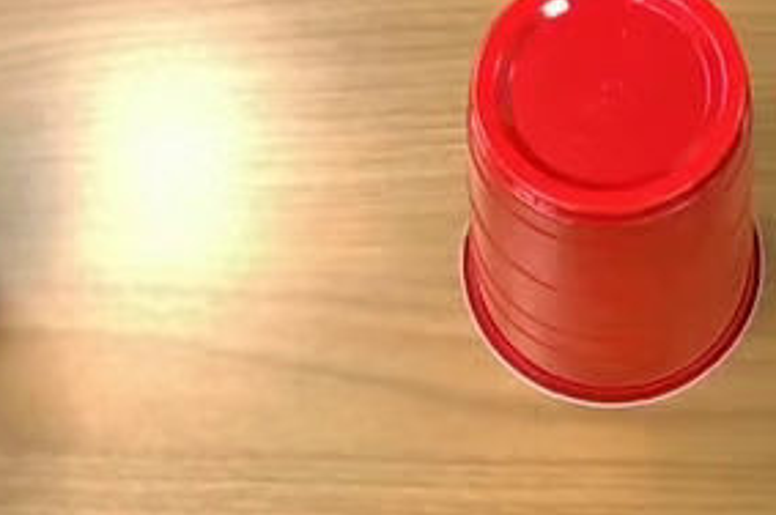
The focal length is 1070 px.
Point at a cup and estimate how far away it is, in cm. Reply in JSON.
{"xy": [615, 253], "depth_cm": 24.5}
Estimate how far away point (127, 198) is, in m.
0.360
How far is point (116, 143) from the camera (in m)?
0.365
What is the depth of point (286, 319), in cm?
34.7
